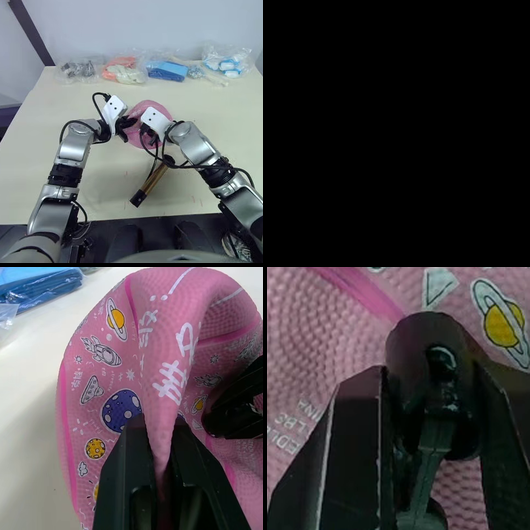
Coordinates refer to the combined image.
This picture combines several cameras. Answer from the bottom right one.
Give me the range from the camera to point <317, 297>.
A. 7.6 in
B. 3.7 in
B.
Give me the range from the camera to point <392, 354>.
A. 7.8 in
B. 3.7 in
B.
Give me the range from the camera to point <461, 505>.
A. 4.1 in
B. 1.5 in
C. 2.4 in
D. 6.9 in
A.
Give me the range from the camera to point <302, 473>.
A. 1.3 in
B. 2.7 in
B.
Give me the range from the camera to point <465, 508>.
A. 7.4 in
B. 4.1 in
B.
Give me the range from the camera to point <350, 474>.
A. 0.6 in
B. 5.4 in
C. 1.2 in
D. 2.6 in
D.
